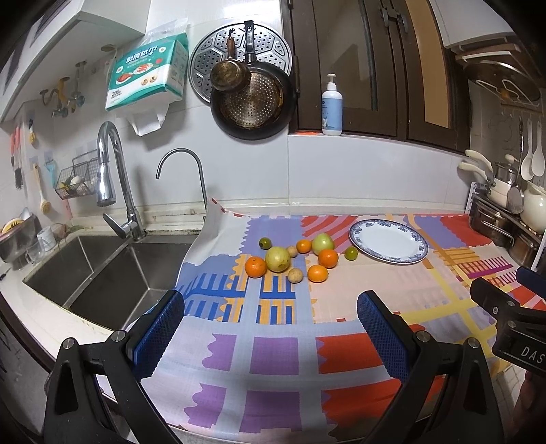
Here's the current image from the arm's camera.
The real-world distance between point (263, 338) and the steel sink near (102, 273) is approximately 503 millimetres.
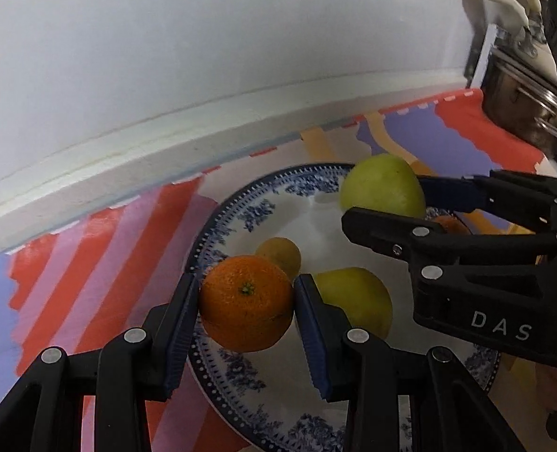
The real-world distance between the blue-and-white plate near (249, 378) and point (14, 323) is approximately 163 millimetres.
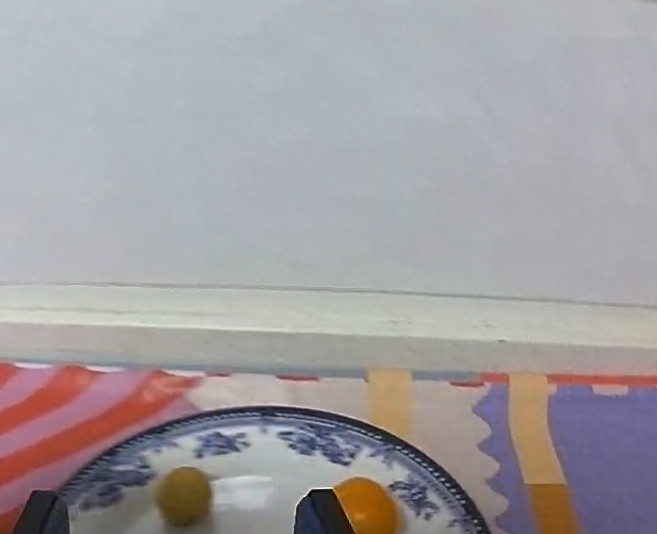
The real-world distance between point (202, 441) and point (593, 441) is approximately 229 millimetres.
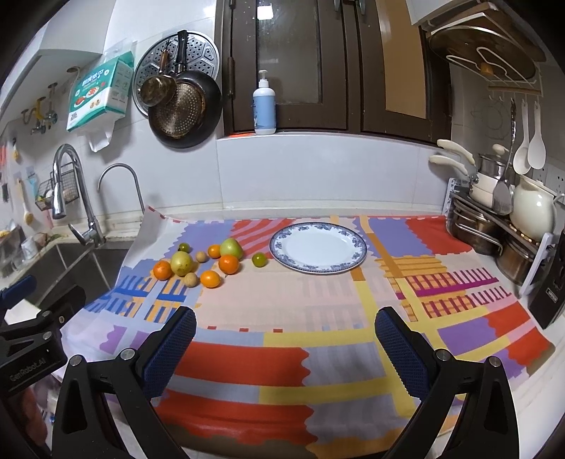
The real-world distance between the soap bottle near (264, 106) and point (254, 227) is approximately 331 millimetres.
